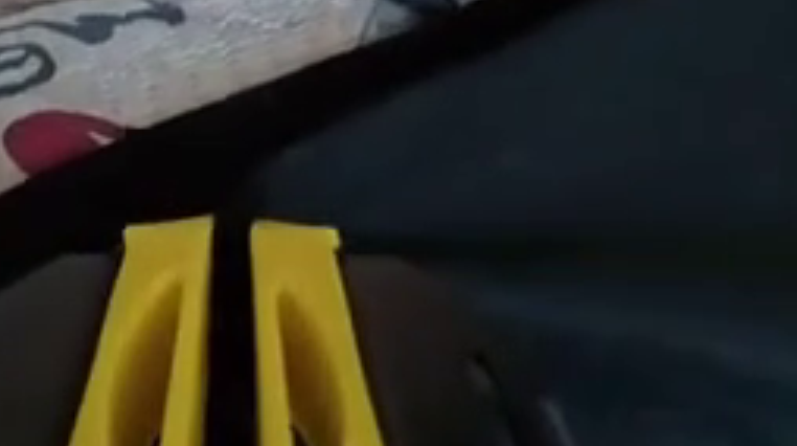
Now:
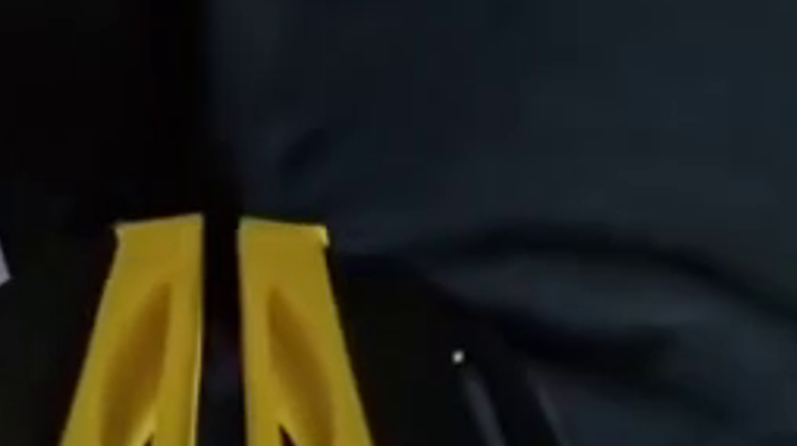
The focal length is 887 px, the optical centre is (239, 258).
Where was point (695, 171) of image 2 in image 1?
out of view
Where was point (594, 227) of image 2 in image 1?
out of view
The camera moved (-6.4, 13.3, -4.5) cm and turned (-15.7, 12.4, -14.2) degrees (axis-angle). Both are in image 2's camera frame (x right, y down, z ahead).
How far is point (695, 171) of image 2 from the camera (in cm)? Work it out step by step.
Match in image 1: out of view, so can't triangulate
Depth ≈ 39.5 cm
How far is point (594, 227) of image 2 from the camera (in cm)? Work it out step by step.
Match in image 1: out of view, so can't triangulate
Depth ≈ 37.3 cm
